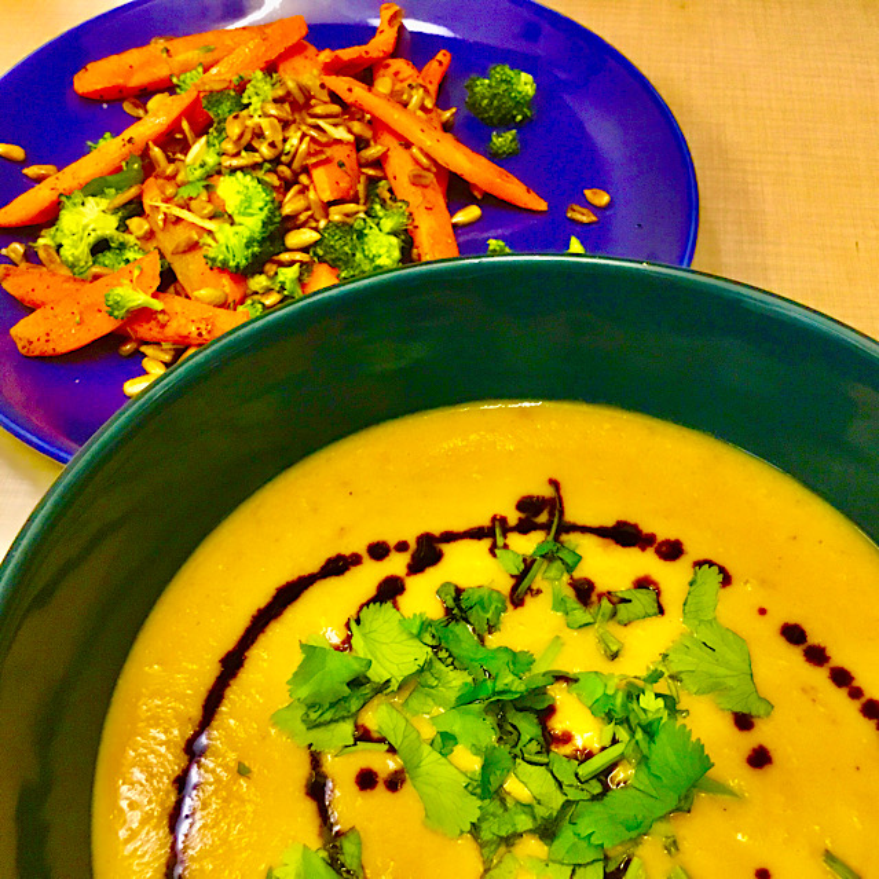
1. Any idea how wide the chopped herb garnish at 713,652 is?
Around 18 mm, I'd say.
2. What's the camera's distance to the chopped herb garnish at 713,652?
About 303 mm.
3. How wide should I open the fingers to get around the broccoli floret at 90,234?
Close to 29 mm.
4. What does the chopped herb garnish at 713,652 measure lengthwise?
32 mm or so.
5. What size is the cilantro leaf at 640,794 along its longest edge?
Estimated 39 mm.
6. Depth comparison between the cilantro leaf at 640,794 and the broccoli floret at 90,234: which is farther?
That would be the broccoli floret.
